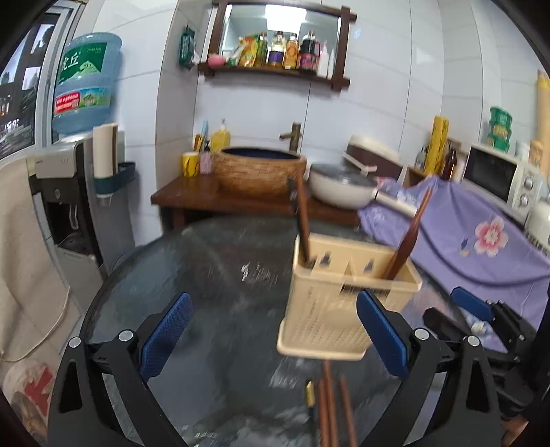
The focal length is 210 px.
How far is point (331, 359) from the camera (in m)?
0.26
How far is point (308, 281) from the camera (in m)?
0.19
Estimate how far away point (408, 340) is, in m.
0.06
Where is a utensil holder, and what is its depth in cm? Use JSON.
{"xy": [321, 325], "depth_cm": 22.1}
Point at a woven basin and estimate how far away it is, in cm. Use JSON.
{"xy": [249, 171], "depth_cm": 68.9}
